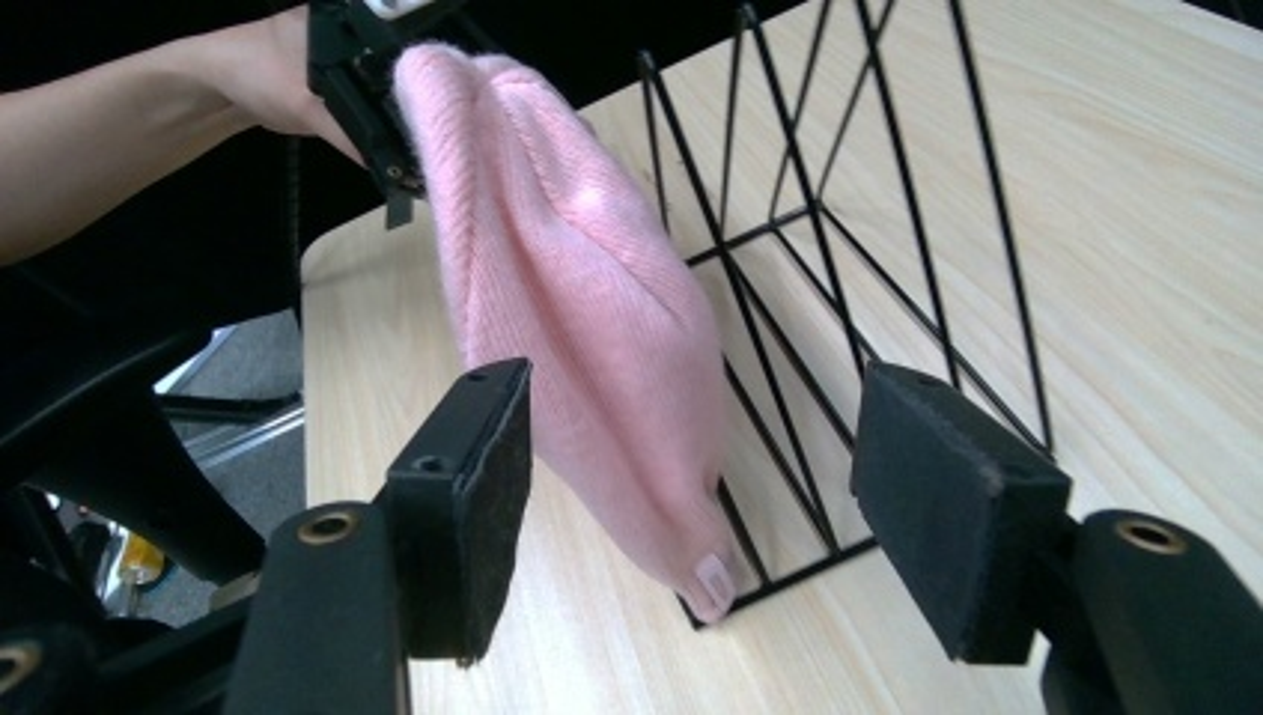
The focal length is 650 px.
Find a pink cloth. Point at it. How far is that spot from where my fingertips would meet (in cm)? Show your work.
Where the fingertips would meet: at (681, 395), depth ~ 11.2 cm
Pink cloth: at (573, 290), depth ~ 16.6 cm
Ahead = object depth - fingertip depth = 16.6 - 11.2 = 5.4 cm
Right of the fingertips ~ -2.3 cm
Down from the fingertips ~ -2.4 cm
Straight-line distance = sqrt(ahead**2 + right**2 + down**2) = sqrt(5.4**2 + (-2.3)**2 + (-2.4)**2) = 6.3 cm
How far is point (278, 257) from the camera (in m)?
1.235
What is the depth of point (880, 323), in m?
0.323
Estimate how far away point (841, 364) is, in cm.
31.5
